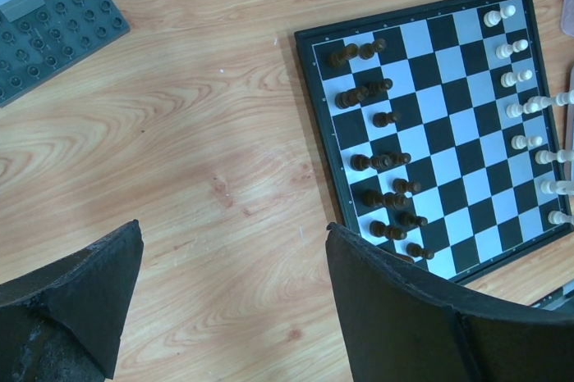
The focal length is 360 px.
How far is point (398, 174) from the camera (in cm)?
37.6
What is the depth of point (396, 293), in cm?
8.6
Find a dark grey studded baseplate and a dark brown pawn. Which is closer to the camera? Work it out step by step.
Dark grey studded baseplate: pixel (14, 54), depth ~ 28.3 cm
Dark brown pawn: pixel (383, 119), depth ~ 35.6 cm
Comparison: 28.3 < 35.6
Closer: dark grey studded baseplate
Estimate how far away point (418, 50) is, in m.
0.38
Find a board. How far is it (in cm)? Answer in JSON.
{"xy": [485, 207], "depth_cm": 41.1}
